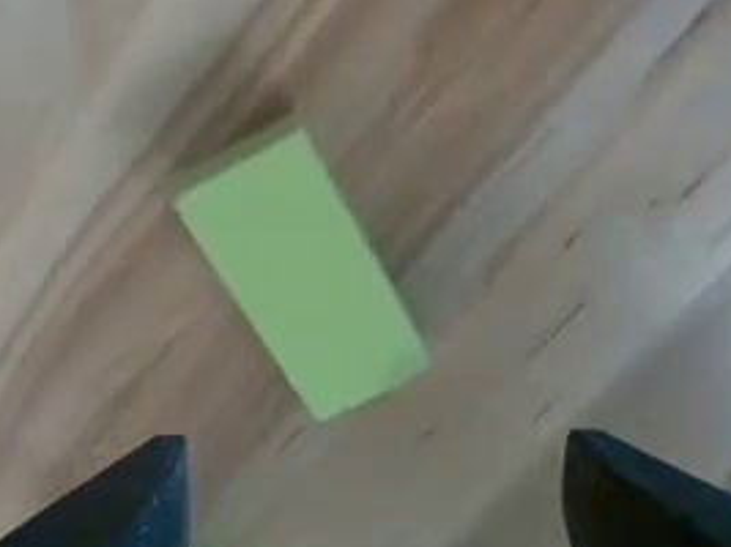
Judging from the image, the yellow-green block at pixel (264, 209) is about 0.060 m long.
